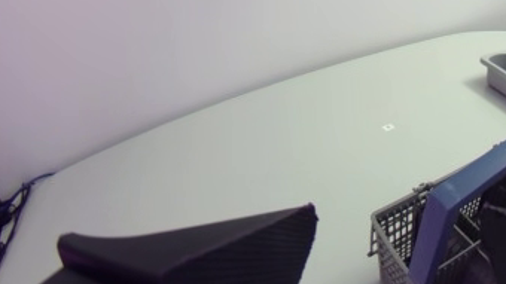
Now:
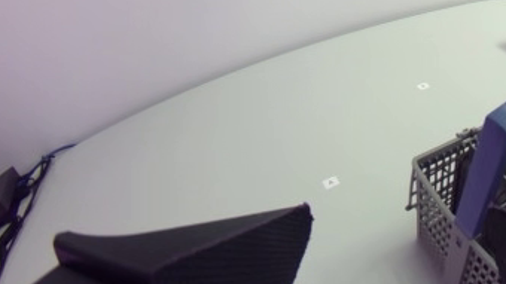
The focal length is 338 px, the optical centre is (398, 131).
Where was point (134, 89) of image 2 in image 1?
[111, 122]
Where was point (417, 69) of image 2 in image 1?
[383, 109]
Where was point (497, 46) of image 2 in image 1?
[463, 84]
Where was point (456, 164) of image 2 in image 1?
[413, 215]
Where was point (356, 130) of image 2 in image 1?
[323, 172]
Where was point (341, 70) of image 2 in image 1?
[310, 109]
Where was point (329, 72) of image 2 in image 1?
[299, 111]
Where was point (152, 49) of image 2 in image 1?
[128, 83]
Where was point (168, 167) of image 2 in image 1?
[146, 203]
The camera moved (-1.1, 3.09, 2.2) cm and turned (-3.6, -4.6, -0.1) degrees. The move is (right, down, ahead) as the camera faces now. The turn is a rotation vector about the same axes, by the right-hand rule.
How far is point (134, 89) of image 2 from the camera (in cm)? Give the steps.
In image 1: (111, 122)
Lens distortion: too large to triangulate
Depth by eye ≈ 52.3 cm
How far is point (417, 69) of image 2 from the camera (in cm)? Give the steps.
In image 1: (383, 109)
Lens distortion: small
Corrected for the turn = (383, 109) rotated by (3.6, 4.6, 0.1) degrees = (410, 88)
Parallax in y = 88 − 69 = 19 px
Pixels from centre = 88 − 131 = -43 px
Depth = (focal length × move down − pixels from centre × move ahead) ÷ parallax = (338 × 3.09 − (-43) × 2.2) ÷ 19 = (1044.42 − (-94.6)) ÷ 19 = 1139.02 ÷ 19 = 59.9 cm
